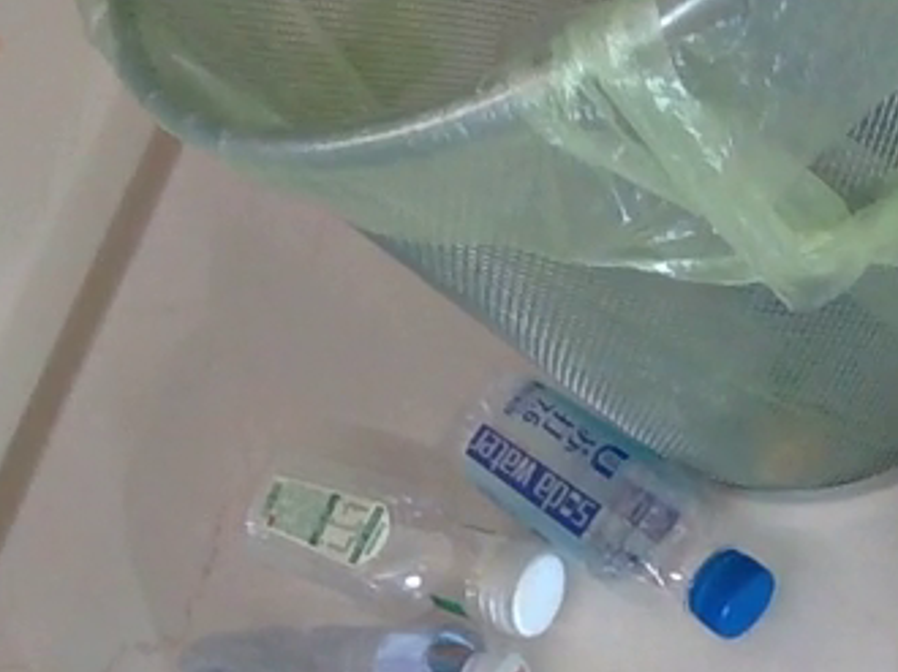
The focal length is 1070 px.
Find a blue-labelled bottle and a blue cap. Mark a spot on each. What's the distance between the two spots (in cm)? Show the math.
Blue-labelled bottle: pixel (621, 510), depth ~ 42.6 cm
Blue cap: pixel (730, 597), depth ~ 40.4 cm
Gap in the image plane ~ 5.1 cm
Depth gap = 42.6 - 40.4 = 2.2 cm
Total distance = sqrt(gap in the image plane**2 + depth gap**2) = sqrt(5.1**2 + 2.2**2) = 5.6 cm
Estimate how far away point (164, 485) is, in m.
0.655
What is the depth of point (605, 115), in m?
0.200
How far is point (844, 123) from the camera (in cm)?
21.8
